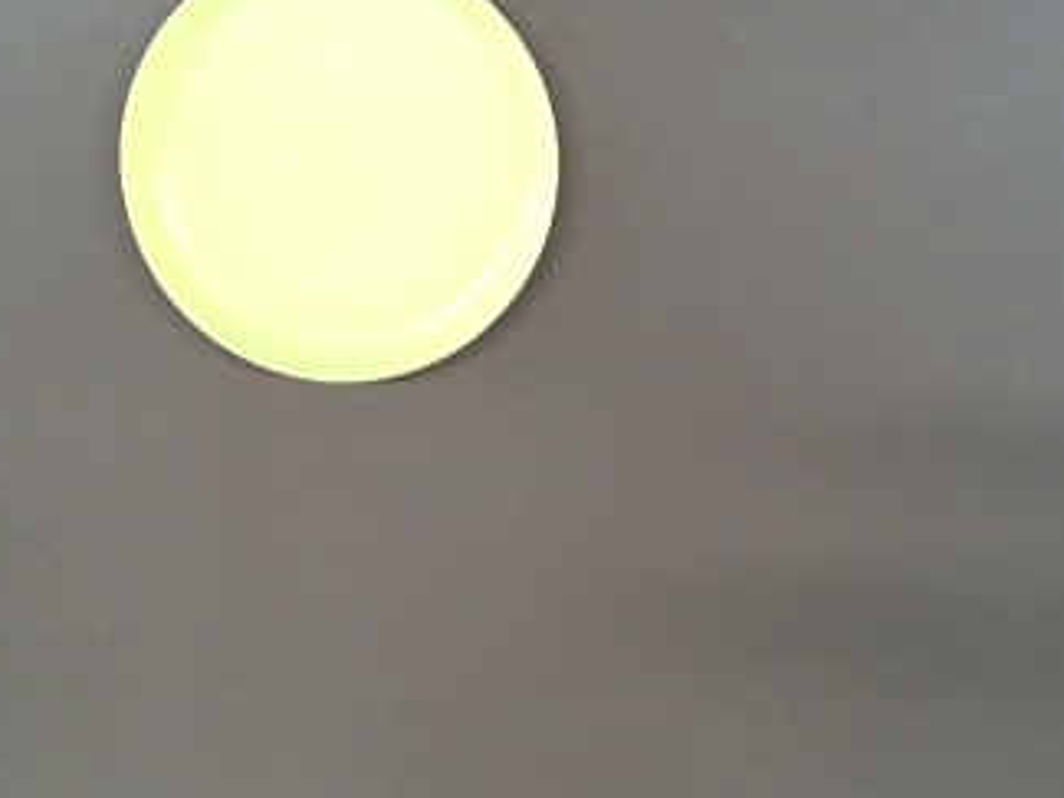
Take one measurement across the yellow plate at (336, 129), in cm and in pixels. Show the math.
Physical size ≈ 18.6 cm
Edges: (123, 160), (556, 160)
Size in pixels = 556 - 123 = 433 px
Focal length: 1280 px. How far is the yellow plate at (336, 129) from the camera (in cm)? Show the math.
Distance = focal length · physical size / size in pixels = 1280 · 18.6 / 433 = 55.0 cm
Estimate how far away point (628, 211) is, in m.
0.557
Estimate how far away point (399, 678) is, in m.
0.599
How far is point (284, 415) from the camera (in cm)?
57.7
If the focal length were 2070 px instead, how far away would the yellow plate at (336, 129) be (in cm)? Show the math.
Distance = focal length · physical size / size in pixels = 2070 · 18.6 / 433 = 88.9 cm
